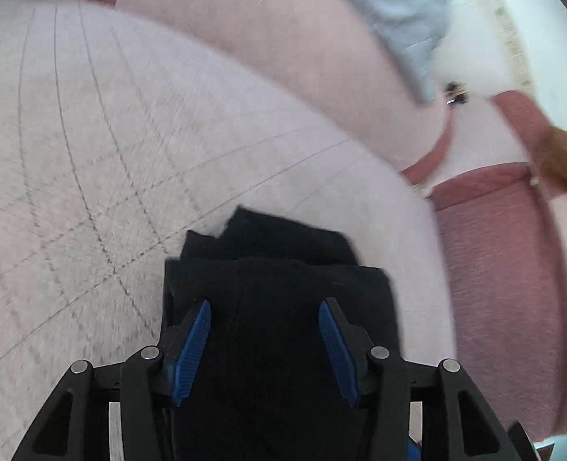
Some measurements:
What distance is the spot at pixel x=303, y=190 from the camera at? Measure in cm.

23.8 cm

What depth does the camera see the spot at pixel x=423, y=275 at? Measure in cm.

37.4 cm

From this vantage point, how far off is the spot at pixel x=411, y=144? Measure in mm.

431 mm

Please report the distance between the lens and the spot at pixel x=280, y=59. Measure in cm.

29.8 cm

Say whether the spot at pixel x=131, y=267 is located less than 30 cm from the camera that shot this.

yes

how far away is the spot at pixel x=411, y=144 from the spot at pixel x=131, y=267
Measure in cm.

49.8 cm

